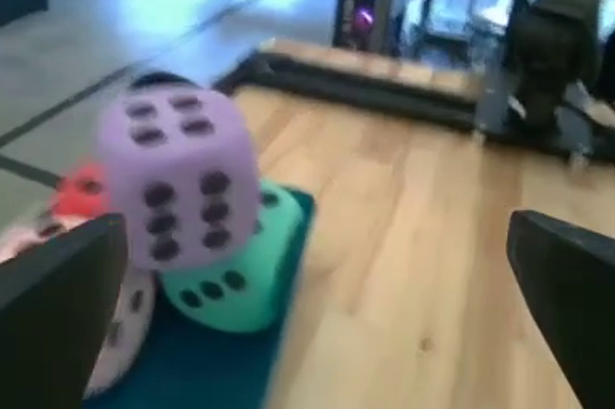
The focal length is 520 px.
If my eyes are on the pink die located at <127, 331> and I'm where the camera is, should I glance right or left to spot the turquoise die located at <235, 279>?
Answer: right
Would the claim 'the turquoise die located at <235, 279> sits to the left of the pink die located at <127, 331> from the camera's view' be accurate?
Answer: no
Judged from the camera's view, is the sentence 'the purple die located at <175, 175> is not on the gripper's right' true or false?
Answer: true
